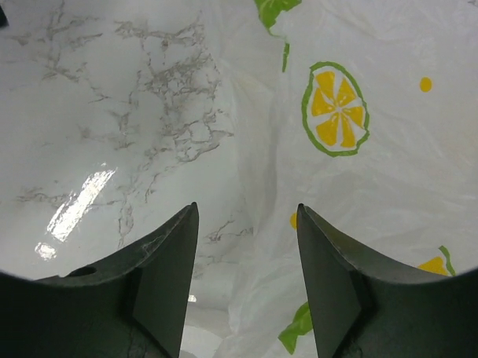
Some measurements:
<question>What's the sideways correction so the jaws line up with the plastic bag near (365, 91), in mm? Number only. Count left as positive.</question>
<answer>-101</answer>
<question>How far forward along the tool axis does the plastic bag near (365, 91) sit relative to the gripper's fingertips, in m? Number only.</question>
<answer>0.138</answer>
